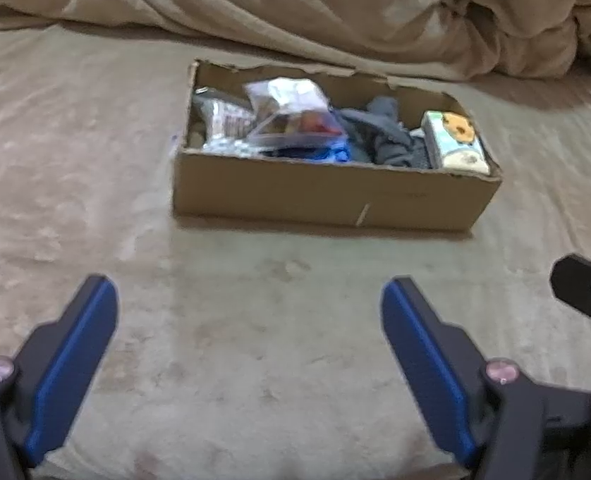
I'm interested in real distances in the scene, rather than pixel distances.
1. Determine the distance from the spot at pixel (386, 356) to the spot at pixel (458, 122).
20.5 centimeters
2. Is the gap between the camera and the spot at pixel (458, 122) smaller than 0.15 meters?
no
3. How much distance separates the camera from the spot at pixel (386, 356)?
29.0 centimeters
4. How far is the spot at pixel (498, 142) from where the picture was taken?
47.9 centimeters
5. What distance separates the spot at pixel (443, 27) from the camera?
52.2 centimeters
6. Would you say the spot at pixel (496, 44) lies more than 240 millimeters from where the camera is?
yes
